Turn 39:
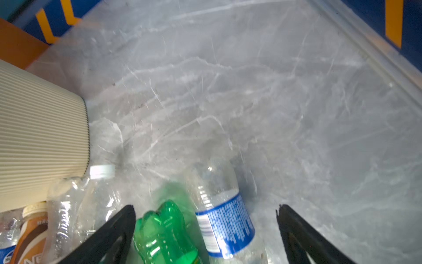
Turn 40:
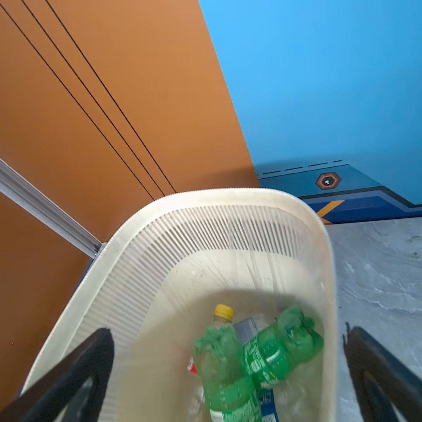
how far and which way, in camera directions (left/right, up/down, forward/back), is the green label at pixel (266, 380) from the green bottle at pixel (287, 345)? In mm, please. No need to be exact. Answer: left 27 millimeters, down 42 millimeters, forward 0 millimeters
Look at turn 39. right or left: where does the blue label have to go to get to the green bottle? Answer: left
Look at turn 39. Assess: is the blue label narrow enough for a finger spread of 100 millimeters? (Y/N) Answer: Y
